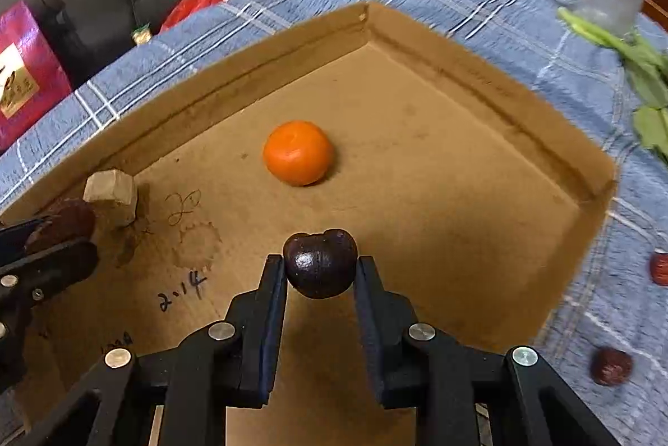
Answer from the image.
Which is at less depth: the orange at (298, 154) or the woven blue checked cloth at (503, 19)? The orange
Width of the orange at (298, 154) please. ~3.3 cm
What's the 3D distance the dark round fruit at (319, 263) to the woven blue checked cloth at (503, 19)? ~30.0 cm
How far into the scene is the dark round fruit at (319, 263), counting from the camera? ~10.8 cm
